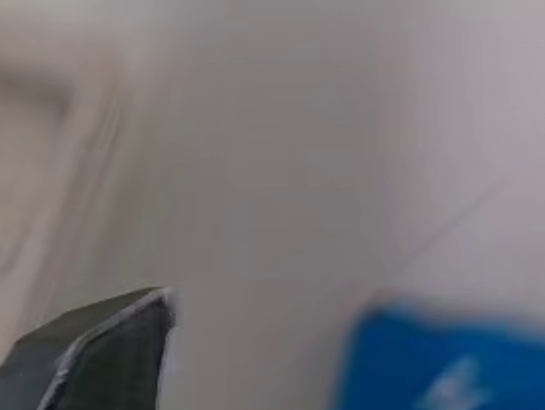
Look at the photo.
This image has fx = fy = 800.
farther from viewpoint the point at <263, 11> vs the point at <517, 293>:
The point at <263, 11>
the point at <140, 390> camera depth:
8.9 cm
the point at <140, 390> to the point at <467, 404> dist:
4.2 cm
front-most of the point at <27, 318>, the point at <467, 404>:
The point at <467, 404>
Euclidean the point at <263, 11>–the point at <116, 336>:
6.7 cm
